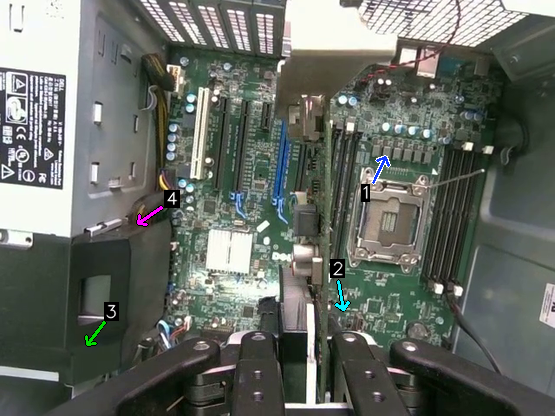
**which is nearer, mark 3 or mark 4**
Mark 3, I think.

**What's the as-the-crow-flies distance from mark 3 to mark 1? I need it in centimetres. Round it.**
Looks like 30 centimeters.

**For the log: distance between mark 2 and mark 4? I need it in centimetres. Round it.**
Somewhere around 22 centimeters.

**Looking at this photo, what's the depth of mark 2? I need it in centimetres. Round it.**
The depth is 36 centimeters.

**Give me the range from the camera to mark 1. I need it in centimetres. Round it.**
34 centimeters, roughly.

